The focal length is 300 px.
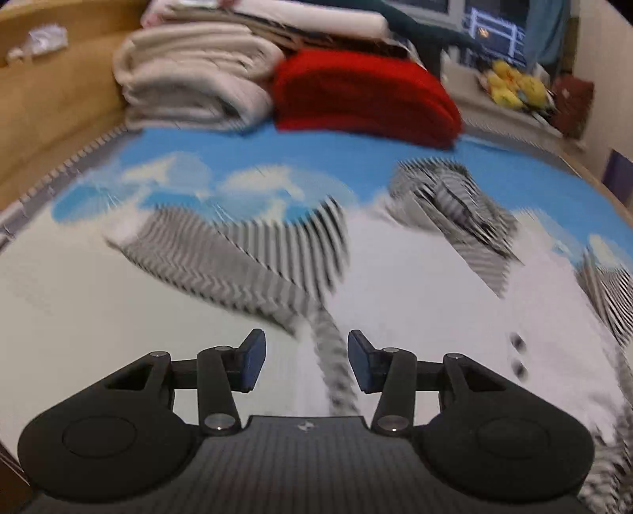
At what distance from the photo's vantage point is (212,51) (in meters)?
0.705

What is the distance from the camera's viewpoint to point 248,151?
0.713 metres

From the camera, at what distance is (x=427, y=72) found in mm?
763

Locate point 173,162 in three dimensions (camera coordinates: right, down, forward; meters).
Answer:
(-0.346, -0.256, 0.654)

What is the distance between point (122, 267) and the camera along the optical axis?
391mm

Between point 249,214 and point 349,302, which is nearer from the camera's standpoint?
point 349,302

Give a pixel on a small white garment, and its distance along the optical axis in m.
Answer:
(427,285), 0.396 m

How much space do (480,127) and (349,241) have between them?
1182mm

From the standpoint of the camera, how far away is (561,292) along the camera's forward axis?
15.30 inches

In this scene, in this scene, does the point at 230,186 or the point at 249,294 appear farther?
the point at 230,186

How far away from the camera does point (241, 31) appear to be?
2.197 feet

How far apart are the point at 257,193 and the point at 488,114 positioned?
48.29 inches

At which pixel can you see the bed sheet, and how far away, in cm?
[245, 166], 64.6 cm

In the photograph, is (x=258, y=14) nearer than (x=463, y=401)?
No

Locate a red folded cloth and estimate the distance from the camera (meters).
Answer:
[364, 94], 0.710 meters

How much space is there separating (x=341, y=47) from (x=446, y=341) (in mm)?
860

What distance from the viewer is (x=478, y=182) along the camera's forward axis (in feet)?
2.241

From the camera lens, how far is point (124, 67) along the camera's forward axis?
74.1cm

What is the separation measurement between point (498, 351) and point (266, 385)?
0.292 m

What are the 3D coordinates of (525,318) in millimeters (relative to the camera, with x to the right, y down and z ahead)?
(325, 82, 350)
